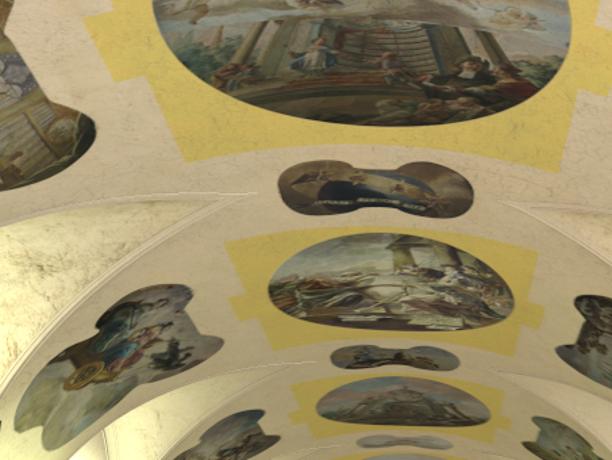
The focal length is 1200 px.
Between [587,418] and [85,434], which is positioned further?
[587,418]

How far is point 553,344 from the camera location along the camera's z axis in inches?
754

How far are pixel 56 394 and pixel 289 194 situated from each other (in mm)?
5283

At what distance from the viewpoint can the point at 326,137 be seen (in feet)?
45.0

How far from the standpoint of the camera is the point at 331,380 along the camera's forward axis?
2376 cm

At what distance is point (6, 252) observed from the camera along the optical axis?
1565cm

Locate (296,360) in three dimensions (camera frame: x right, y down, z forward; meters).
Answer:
(-0.17, 2.39, 22.06)

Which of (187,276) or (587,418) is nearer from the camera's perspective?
(187,276)

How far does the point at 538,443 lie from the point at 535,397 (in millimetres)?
3671

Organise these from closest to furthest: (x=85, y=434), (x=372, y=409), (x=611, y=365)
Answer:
(x=611, y=365)
(x=85, y=434)
(x=372, y=409)

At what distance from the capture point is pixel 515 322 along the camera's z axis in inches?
745

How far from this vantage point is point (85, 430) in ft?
65.0

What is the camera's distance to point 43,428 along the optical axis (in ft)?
60.3

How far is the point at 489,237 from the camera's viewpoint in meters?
15.9

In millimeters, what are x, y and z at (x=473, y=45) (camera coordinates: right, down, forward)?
(1599, -1757, 11459)

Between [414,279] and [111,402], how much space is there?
214 inches

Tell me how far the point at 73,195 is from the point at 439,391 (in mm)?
12393

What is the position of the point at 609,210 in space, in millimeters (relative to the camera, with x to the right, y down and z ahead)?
(3539, -240, 13729)

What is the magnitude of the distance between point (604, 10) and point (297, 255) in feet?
25.4

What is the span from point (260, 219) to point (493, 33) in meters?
5.47

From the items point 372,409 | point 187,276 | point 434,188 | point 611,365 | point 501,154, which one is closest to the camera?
point 501,154

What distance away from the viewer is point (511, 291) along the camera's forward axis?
17.6 m

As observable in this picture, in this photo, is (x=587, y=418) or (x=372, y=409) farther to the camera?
(x=372, y=409)
